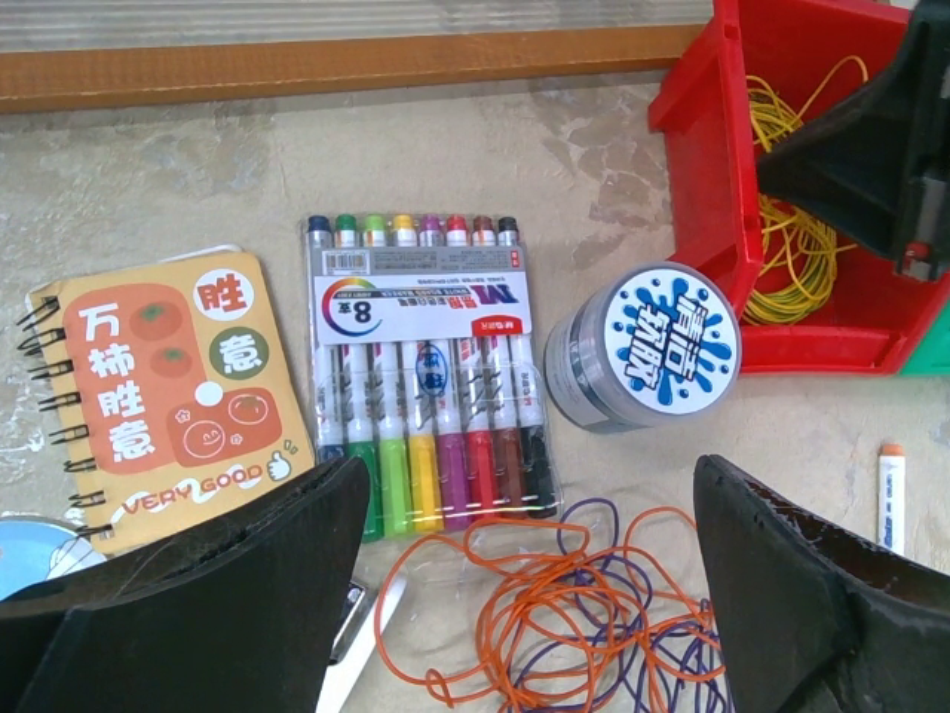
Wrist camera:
Query: If the photo were rotated a quarter turn clockwise, would the orange notebook end up nearer the bottom or top?
Result: top
Query: In an image editor, if I drag the orange notebook horizontally until it overlaps the gripper, which direction, left or right, do I drag?
Result: right
